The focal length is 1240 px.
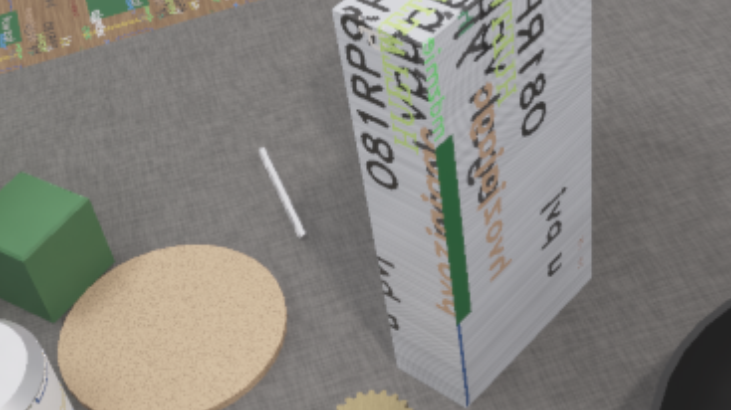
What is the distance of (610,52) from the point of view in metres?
0.652

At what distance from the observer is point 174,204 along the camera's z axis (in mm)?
613

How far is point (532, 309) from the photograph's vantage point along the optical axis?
50.7 centimetres

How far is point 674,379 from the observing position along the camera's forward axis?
0.421 metres

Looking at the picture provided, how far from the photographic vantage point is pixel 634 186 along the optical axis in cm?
57.8
